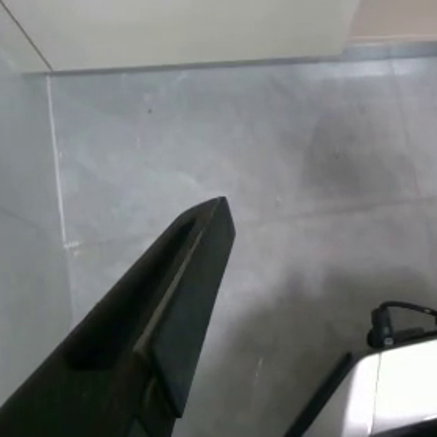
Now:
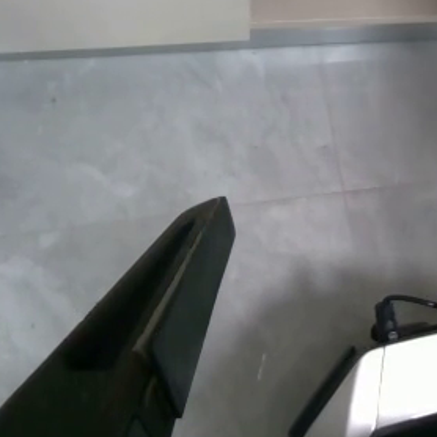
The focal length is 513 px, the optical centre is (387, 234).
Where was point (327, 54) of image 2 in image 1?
[400, 66]
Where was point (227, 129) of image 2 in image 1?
[310, 139]
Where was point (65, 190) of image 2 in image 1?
[163, 198]
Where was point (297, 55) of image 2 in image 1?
[373, 68]
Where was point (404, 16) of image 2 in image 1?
out of view
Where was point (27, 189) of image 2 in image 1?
[128, 196]
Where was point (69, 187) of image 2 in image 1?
[167, 195]
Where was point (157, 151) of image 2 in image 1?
[247, 160]
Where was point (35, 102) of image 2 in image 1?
[133, 113]
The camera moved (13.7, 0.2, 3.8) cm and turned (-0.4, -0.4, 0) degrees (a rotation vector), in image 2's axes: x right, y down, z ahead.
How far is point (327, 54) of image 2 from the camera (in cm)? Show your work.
Same point in image 1: (400, 66)
Lens distortion: small
With the camera's turn undone = (400, 66) rotated by (0.4, 0.4, 0) degrees = (404, 62)
Parallax in x = 404 - 327 = 77 px
Pixels from centre = 404 - 387 = 17 px
Depth = (focal length * move right - pixels from centre * move ahead) / parallax = (513 * 13.7 - 17 * 3.8) / 77 = (7028.1 - 64.6) / 77 = 6963.5 / 77 = 90.4 cm
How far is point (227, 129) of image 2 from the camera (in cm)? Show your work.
Same point in image 1: (310, 139)
Lens distortion: small
With the camera's turn undone = (310, 139) rotated by (0.4, 0.4, 0) degrees = (314, 135)
Parallax in x = 314 - 227 = 87 px
Pixels from centre = 314 - 387 = -73 px
Depth = (focal length * move right - pixels from centre * move ahead) / parallax = (513 * 13.7 - (-73) * 3.8) / 87 = (7028.1 - (-277.4)) / 87 = 7305.5 / 87 = 84.0 cm
